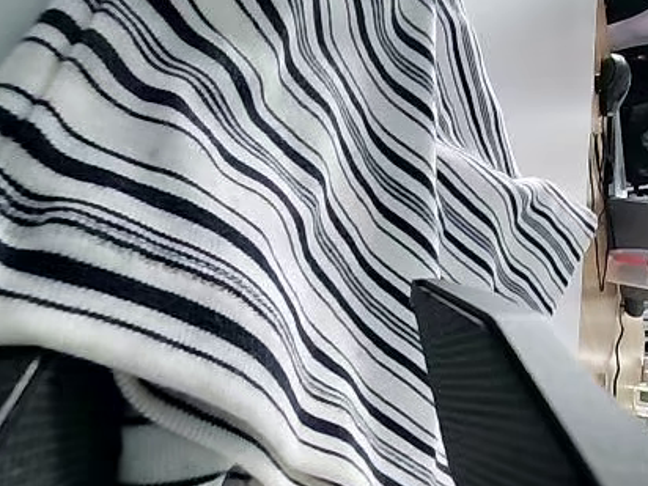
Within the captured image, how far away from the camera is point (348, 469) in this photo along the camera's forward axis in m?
0.12

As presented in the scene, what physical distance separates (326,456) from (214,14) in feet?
0.33

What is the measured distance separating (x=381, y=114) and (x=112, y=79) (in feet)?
0.29

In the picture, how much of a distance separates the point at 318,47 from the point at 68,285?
0.292ft

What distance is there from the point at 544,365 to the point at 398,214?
91 millimetres

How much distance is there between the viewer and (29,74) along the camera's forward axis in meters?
0.07

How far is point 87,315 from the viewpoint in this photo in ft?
0.22

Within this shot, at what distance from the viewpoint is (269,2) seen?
107 millimetres

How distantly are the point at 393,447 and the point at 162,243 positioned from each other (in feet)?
0.32

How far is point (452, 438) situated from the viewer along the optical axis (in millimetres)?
83

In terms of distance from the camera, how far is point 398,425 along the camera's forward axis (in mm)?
140

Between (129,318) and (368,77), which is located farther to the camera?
(368,77)

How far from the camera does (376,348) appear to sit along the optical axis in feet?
0.46

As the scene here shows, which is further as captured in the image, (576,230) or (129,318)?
(576,230)

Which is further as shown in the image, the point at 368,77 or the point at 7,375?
the point at 368,77

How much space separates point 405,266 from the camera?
152mm

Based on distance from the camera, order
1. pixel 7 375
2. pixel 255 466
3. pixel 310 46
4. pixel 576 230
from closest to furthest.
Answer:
pixel 7 375, pixel 255 466, pixel 310 46, pixel 576 230

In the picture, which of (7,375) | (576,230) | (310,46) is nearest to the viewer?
(7,375)

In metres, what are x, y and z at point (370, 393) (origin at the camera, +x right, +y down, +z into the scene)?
(0.013, 0.043, 0.135)

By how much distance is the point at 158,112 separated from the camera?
83 millimetres

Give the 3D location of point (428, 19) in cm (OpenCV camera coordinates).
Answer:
(3.4, -7.3, 16.3)

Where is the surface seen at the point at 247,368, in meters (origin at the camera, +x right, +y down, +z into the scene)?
(-0.013, 0.021, 0.080)

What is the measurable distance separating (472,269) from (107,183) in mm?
160
